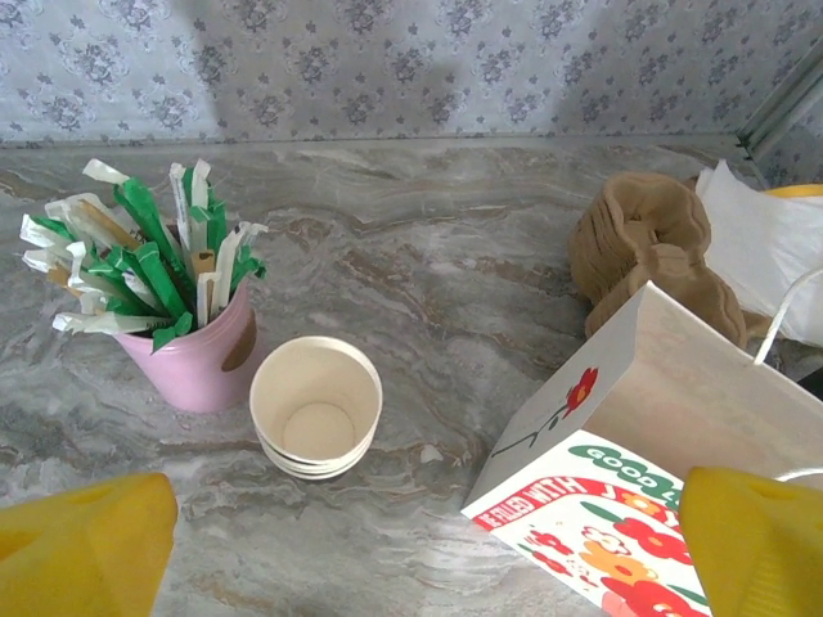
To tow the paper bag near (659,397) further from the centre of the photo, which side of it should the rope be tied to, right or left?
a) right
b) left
a) right
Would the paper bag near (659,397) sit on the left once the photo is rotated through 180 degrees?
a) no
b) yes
b) yes
